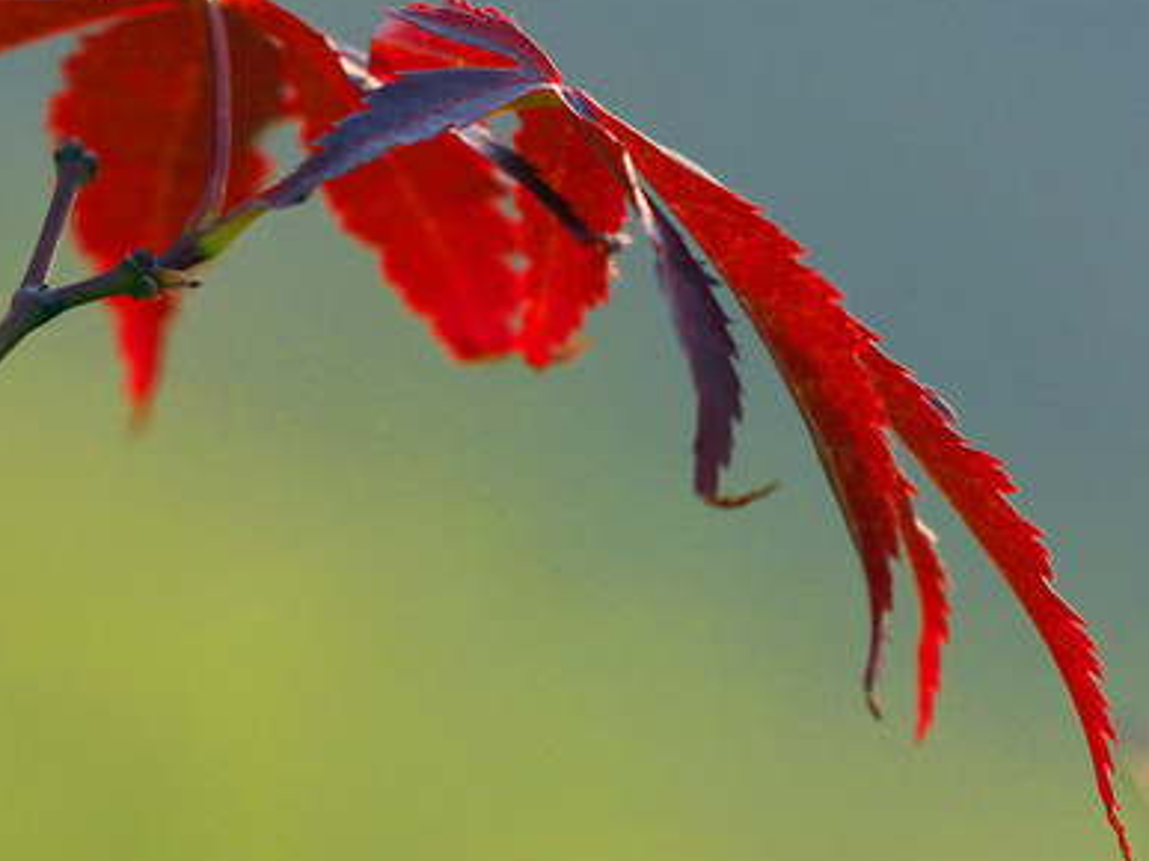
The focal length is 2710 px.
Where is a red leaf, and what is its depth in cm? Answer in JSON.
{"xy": [782, 316], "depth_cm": 18.7}
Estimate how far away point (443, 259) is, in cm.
24.4
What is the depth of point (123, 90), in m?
0.236
